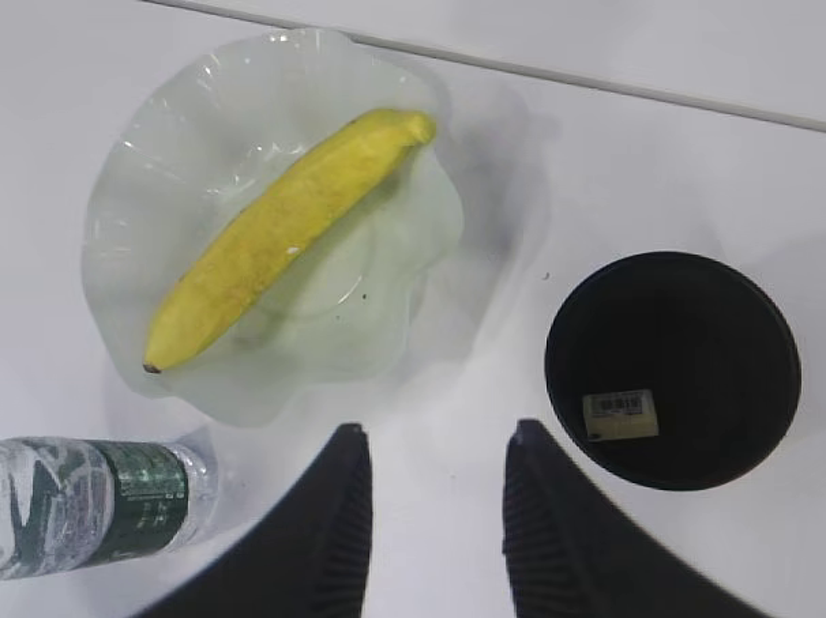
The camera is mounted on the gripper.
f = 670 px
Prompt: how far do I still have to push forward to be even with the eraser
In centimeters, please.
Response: 15.7

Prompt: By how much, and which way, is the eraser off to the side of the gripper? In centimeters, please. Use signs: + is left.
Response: -9.0

